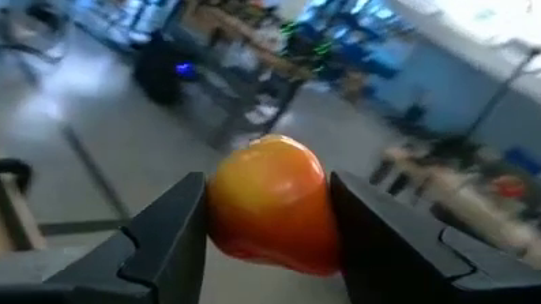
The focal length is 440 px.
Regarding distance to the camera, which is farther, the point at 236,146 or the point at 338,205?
the point at 236,146

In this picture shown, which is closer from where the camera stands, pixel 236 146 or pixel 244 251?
pixel 244 251

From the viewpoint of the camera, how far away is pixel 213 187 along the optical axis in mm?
101

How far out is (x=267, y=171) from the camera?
0.099 m

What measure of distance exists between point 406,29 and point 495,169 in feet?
5.731

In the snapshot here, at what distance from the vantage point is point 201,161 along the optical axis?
3131 millimetres

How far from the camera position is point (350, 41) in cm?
435.1

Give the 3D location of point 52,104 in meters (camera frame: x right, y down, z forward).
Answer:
(-1.342, -0.292, 2.623)

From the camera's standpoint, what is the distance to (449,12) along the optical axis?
3976 millimetres

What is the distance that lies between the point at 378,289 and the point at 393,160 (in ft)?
8.918

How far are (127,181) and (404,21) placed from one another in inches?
117.93

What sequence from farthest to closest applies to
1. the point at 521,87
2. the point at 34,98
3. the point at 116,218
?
1. the point at 521,87
2. the point at 34,98
3. the point at 116,218

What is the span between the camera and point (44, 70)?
291.5 cm

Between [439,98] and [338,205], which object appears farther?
[439,98]

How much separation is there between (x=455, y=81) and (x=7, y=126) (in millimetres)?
3572

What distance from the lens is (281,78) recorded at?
3.488 metres

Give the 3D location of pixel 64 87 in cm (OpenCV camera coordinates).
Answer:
(-138.9, -43.1, 287.6)

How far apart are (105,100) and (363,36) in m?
2.523

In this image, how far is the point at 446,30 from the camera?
4.016 metres

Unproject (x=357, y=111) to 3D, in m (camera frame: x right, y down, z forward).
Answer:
(0.849, -0.410, 4.447)

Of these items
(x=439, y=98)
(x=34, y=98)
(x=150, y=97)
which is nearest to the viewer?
(x=34, y=98)

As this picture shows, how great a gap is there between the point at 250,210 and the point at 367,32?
4.453 metres

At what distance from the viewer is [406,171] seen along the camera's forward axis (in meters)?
2.673
